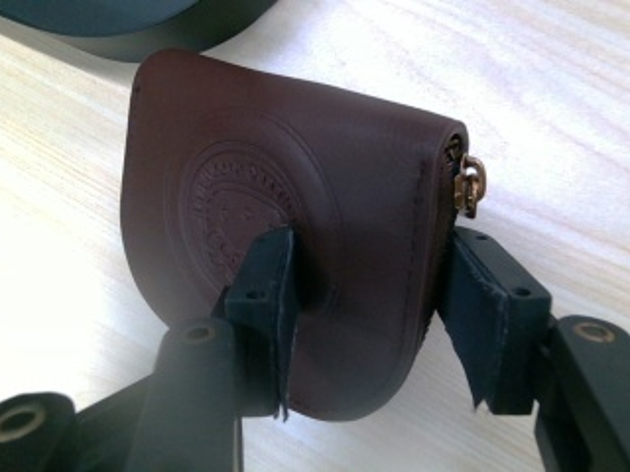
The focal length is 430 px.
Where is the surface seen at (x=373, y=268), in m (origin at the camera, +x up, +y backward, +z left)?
(-0.007, -0.086, -0.012)

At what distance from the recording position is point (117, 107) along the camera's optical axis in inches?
6.73

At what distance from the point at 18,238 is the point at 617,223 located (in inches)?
9.14

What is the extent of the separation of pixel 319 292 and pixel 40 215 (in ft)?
0.49

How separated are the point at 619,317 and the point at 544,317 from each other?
9.5cm

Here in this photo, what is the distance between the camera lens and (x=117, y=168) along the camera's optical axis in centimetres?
17.4

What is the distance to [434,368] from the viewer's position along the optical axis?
0.15m

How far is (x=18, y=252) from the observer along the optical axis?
188mm

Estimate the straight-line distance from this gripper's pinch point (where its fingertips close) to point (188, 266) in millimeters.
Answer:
46

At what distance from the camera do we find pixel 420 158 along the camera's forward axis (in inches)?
3.02

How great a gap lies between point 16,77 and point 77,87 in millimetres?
29

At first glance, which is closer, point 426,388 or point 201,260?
point 201,260

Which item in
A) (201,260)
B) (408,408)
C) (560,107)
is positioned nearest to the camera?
(201,260)

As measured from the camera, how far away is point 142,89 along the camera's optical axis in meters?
0.10

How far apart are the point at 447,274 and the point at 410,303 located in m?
0.01

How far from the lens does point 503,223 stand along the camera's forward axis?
0.473 ft

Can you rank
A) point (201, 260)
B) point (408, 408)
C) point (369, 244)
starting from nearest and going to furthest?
point (369, 244) → point (201, 260) → point (408, 408)

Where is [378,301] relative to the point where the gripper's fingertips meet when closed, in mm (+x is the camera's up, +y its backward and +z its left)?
(-7, 24, 0)

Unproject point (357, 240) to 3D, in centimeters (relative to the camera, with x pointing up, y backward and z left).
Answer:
(-0.1, -8.6, -0.9)

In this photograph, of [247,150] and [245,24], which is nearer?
[247,150]

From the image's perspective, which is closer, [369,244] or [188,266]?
[369,244]

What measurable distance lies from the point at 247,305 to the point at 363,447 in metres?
0.12

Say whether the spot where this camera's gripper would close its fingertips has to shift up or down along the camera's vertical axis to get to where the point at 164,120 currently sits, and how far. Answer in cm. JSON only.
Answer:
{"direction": "up", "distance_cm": 3.3}

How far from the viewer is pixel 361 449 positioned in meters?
0.16

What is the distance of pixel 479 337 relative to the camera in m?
0.08

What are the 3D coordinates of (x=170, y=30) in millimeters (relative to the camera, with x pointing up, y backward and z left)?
(66, -139, 46)

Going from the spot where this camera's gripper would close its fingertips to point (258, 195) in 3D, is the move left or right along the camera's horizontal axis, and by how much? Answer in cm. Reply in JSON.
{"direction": "left", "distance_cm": 2.5}
